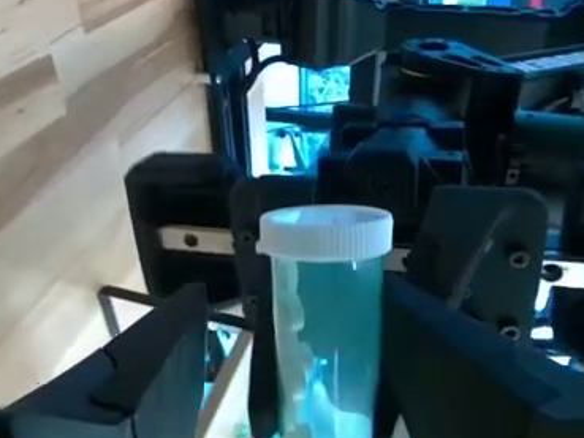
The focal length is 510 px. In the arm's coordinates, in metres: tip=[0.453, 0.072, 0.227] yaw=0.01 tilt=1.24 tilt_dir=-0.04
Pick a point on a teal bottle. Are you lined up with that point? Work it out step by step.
Teal bottle: pixel (322, 324)
Spot straight below the gripper: left of the image
Gap right in the image ≈ -0.010 m, ignoring height (the point only appears right of the landing spot because of the viewpoint)
Gap up in the image ≈ 0.001 m
Image right, in the arm's axes = (cos(yaw), sin(yaw)) = (cos(0.01), sin(0.01)) = (1.000, 0.010)
Image up, in the arm's axes = (-sin(yaw), cos(yaw)) = (-0.010, 1.000)
Move = gap right × image right + gap up × image up = -0.010 × (1.000, 0.010) + 0.001 × (-0.010, 1.000) = (-0.010, 0.001) m
Goal = tip + move = (0.453, 0.072) + (-0.010, 0.001) = (0.443, 0.073) m
Length of the move = √((-0.010)² + 0.001²) = 0.010 m
Lined up (within 0.02 m)? 0.010 < 0.02, so yes
